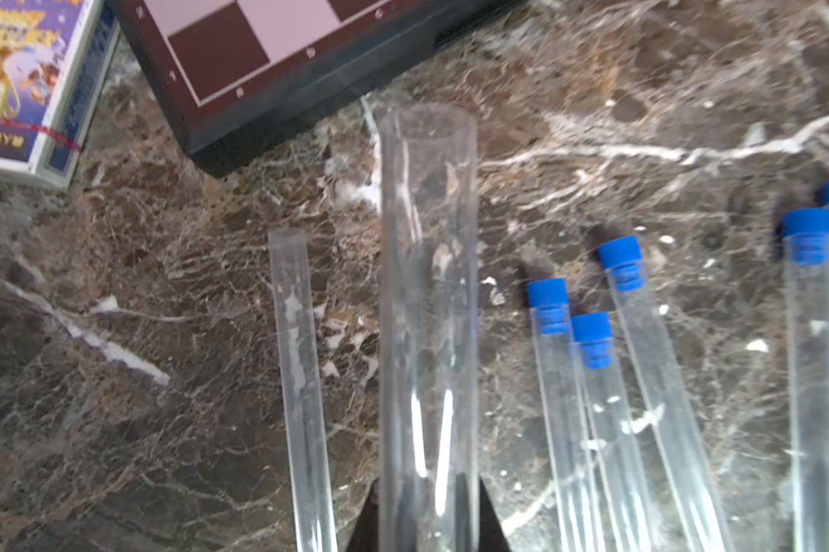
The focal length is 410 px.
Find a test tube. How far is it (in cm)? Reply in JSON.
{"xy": [647, 337], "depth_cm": 17.1}
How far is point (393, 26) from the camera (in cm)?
16.8
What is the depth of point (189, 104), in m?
0.160
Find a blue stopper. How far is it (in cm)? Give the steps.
Pixel: (618, 253)
Edges: (616, 239), (631, 291)
Size in the image = √((631 − 616)² + (291 − 239)²) = 54 px
True size ≈ 2.1 cm
Distance from the camera = focal length × true size ÷ size in the image = 410 × 2.1 ÷ 54 = 15.9 cm
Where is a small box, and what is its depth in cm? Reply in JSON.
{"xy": [12, 82], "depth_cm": 17.5}
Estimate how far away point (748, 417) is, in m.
0.166
